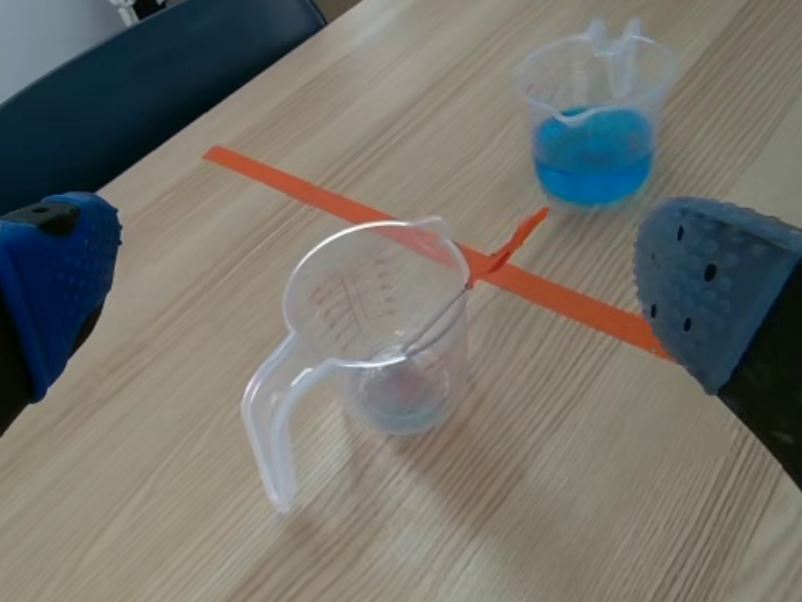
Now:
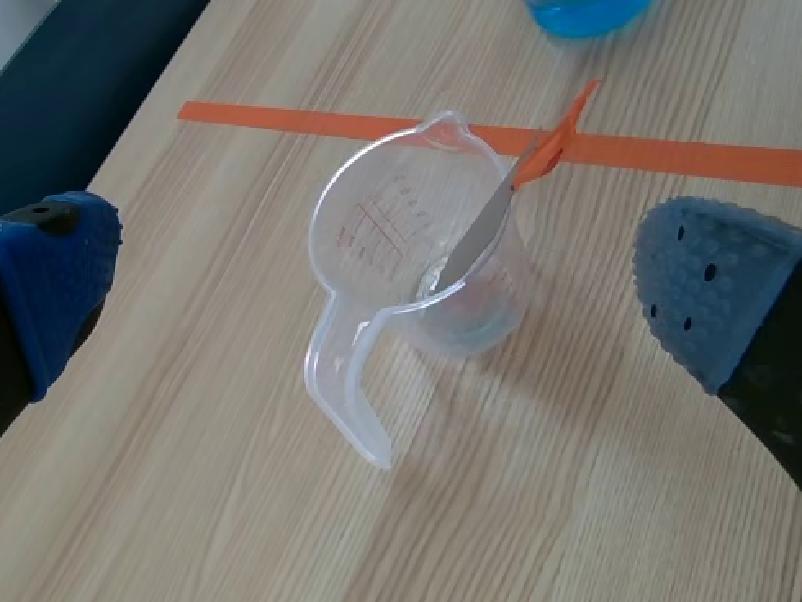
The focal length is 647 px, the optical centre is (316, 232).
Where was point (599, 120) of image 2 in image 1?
[564, 273]
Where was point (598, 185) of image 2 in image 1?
[546, 326]
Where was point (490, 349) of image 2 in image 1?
[411, 435]
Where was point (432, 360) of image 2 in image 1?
[357, 431]
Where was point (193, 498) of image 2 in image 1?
[99, 490]
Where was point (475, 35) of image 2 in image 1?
[484, 170]
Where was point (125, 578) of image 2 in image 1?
[7, 545]
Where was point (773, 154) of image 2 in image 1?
hidden
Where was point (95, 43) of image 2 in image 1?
[154, 69]
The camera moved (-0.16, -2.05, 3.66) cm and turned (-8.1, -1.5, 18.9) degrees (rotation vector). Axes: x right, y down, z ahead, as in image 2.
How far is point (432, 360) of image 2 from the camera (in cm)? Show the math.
Same point in image 1: (357, 431)
Lens distortion: small
With the camera's turn undone = (357, 431) rotated by (8.1, 1.5, -18.9) degrees = (418, 311)
Shift in y = 311 - 360 = -49 px
Pixels from centre = 311 - 232 = 79 px
Depth = (focal length × move down - pixels from centre × move ahead) / shift = (647 × (-2.05) - 79 × 3.66) / (-49) = (-1326.35 - 289.14) / (-49) = -1615.49 / (-49) = 33.0 cm
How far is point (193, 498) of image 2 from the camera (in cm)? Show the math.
Same point in image 1: (99, 490)
Lens distortion: small
With the camera's turn undone = (99, 490) rotated by (8.1, 1.5, -18.9) degrees = (203, 439)
Shift in y = 439 - 498 = -59 px
Pixels from centre = 439 - 232 = 207 px
Depth = (focal length × move down - pixels from centre × move ahead) / shift = (647 × (-2.05) - 207 × 3.66) / (-59) = (-1326.35 - 757.62) / (-59) = -2083.97 / (-59) = 35.3 cm
